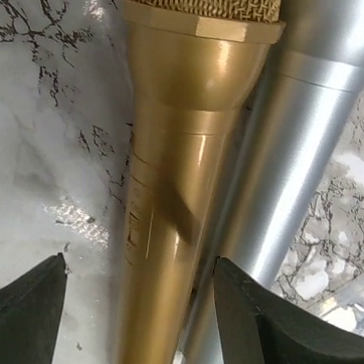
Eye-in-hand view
- the gold microphone at [173, 220] left-right offset from the fingertips: Right 1.2 centimeters.
- the gold microphone at [173, 220] ahead of fingertips along the gripper's axis: 0.9 centimeters.
